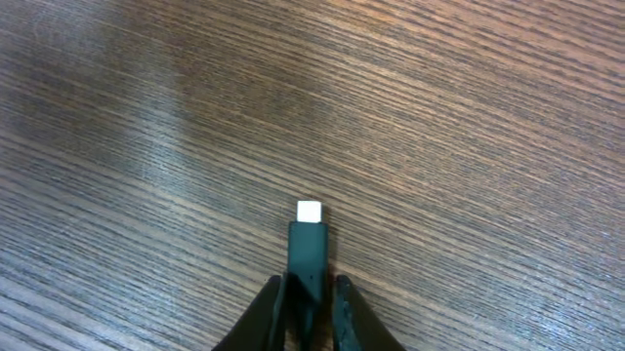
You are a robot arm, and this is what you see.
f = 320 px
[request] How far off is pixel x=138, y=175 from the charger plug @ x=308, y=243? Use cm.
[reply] Roughly 6.1 cm
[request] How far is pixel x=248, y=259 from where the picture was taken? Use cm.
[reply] Roughly 10.1 cm
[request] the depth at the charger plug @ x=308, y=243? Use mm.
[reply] Roughly 95 mm
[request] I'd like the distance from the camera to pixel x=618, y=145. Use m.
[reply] Roughly 0.100 m
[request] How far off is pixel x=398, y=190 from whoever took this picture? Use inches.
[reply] Roughly 4.0 in
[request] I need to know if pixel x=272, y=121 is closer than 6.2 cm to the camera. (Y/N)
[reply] N
